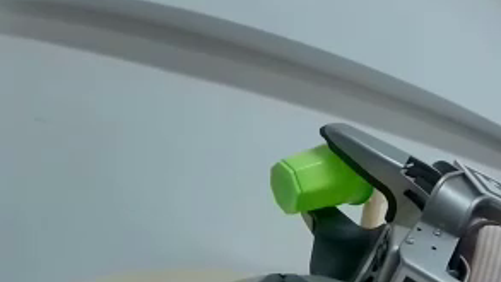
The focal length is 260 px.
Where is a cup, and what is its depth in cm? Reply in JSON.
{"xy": [318, 180], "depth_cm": 21.6}
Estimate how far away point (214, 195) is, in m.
0.83
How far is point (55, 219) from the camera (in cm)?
69.9
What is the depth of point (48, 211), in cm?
69.6
